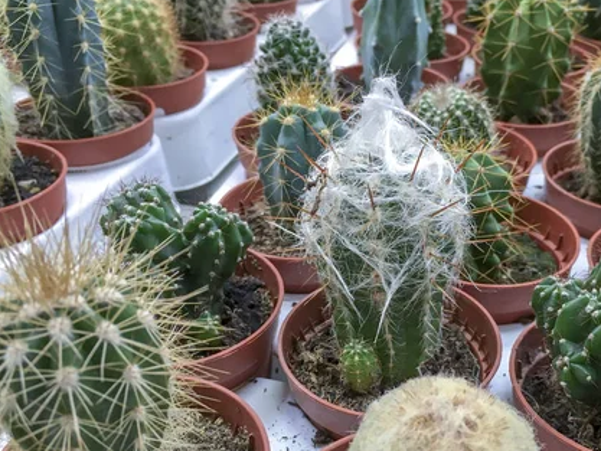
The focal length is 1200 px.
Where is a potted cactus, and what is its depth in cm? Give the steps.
Pixel: (382, 271)
Opposite edges: (350, 430), (394, 81)
Size in the image = √((394 − 350)² + (430 − 81)²) = 352 px
Physical size ≈ 9.8 cm
Depth = focal length × physical size / size in the image = 1200 × 9.8 / 352 = 33.4 cm
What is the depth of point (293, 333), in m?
0.375
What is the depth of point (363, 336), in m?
0.347
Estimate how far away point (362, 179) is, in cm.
32.2
